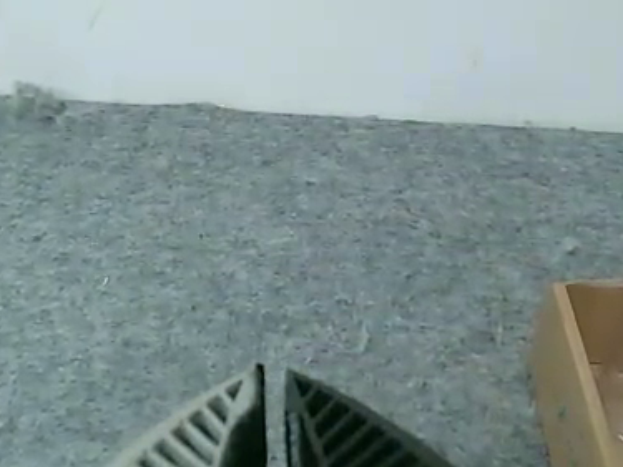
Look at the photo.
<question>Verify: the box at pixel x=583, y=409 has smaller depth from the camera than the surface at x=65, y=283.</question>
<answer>yes</answer>
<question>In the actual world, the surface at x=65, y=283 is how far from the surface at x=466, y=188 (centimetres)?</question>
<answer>25.7 cm</answer>
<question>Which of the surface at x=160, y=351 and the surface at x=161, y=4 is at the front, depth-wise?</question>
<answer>the surface at x=160, y=351</answer>
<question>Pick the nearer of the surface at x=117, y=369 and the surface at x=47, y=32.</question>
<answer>the surface at x=117, y=369</answer>
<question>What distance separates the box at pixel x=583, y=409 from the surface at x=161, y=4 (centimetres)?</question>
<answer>39.5 cm</answer>
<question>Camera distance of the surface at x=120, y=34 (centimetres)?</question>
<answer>55.8 cm</answer>
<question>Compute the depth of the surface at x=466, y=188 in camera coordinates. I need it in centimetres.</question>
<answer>49.4 cm</answer>
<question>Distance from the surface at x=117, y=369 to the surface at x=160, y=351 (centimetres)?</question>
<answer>2.4 cm</answer>
